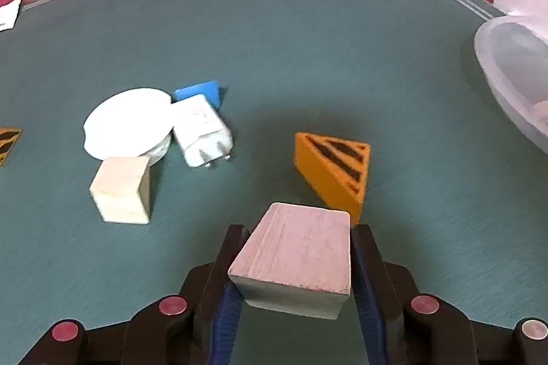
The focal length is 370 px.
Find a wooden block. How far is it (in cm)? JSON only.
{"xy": [291, 265], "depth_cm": 8.9}
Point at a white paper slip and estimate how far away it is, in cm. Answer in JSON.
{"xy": [0, 20], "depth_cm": 40.5}
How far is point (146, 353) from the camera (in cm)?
5.8
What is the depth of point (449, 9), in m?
0.40
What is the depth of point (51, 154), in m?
0.23
